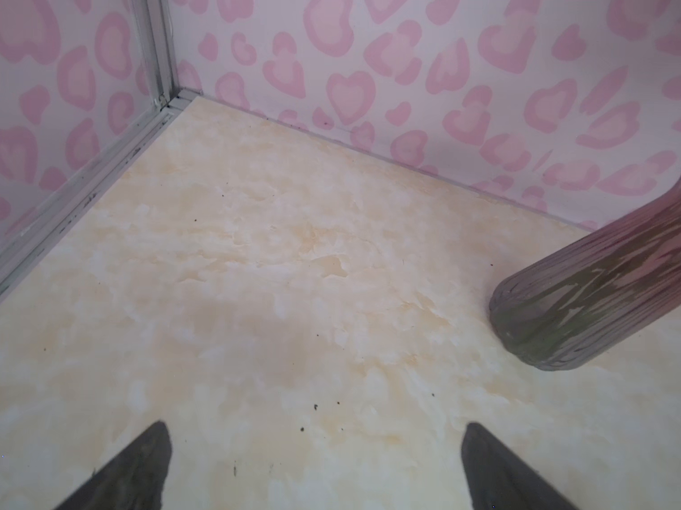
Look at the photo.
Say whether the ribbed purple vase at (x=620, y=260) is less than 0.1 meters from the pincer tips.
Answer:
no
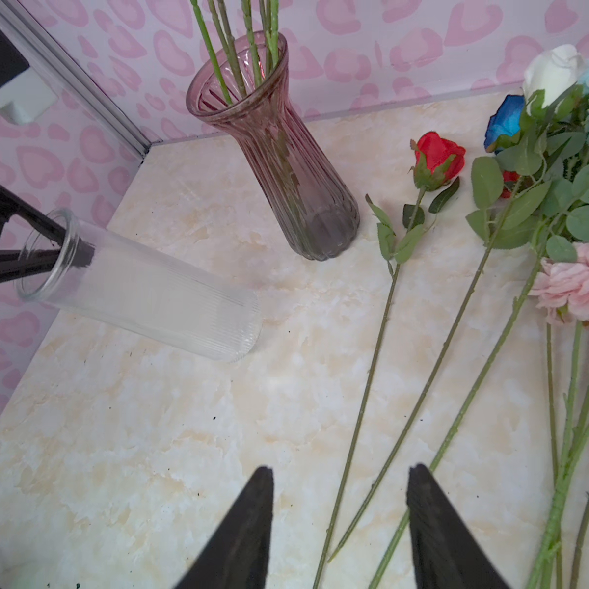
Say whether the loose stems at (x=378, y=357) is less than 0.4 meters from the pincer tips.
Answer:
yes
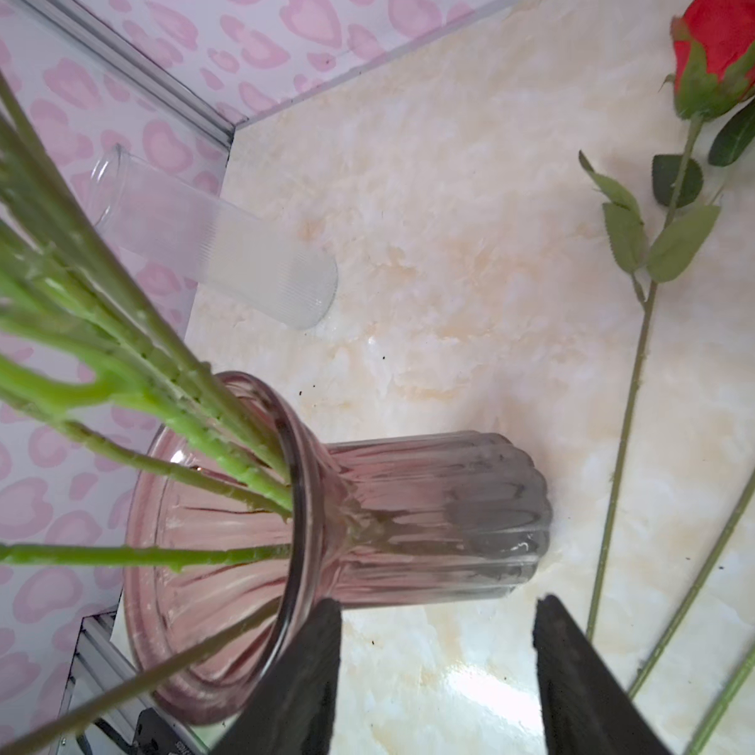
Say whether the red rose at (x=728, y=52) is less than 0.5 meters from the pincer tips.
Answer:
yes
